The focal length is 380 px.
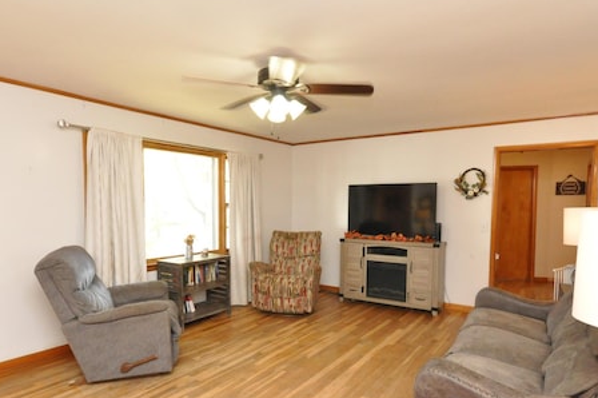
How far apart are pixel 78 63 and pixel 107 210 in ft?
4.93

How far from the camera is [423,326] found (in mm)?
4401

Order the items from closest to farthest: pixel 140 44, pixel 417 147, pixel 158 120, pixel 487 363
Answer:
1. pixel 487 363
2. pixel 140 44
3. pixel 158 120
4. pixel 417 147

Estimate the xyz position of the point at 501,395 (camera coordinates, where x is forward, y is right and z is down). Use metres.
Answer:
(1.69, 0.93, 0.91)

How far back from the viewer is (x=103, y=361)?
9.55 ft

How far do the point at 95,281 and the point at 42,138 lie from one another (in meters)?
1.40

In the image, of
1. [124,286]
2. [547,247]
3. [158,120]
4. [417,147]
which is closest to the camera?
[124,286]

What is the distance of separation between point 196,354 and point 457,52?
3319 millimetres

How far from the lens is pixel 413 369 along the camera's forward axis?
321cm

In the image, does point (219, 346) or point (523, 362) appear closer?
point (523, 362)

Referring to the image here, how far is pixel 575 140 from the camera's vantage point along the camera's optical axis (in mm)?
4387

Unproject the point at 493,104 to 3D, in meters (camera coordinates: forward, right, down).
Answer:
(4.00, 2.00, -0.96)

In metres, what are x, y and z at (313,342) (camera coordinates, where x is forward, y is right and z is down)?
(3.84, 0.14, 1.49)

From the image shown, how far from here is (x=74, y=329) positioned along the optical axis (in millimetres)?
2879

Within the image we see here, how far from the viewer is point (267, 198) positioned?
19.9ft

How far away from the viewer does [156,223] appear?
462cm

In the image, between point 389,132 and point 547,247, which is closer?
point 389,132

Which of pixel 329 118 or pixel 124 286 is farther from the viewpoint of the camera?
pixel 329 118

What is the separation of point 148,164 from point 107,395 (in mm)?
2624

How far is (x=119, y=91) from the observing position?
11.8 ft

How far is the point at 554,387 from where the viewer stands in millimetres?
1837

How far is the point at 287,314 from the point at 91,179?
276 cm

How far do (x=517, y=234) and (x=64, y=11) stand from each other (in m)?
7.54
